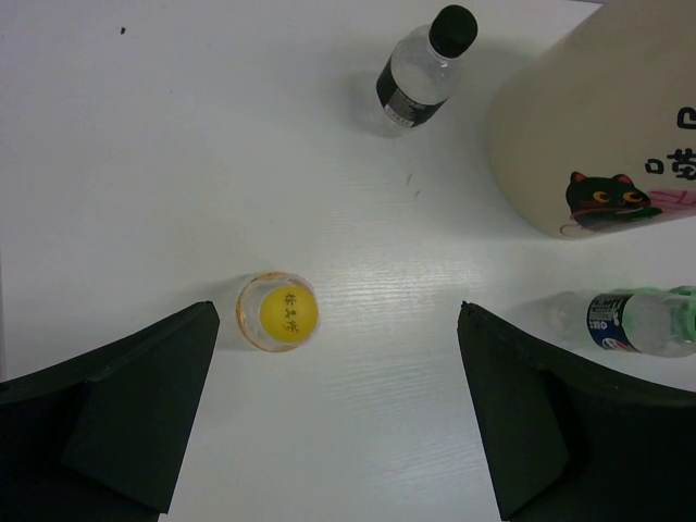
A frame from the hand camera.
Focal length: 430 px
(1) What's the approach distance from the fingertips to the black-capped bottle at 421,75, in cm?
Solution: 24.4cm or so.
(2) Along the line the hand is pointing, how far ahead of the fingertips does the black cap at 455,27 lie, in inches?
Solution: 9.3in in the pointing direction.
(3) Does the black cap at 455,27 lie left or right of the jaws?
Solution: Right, judging by the image.
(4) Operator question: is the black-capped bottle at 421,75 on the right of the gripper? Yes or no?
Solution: yes
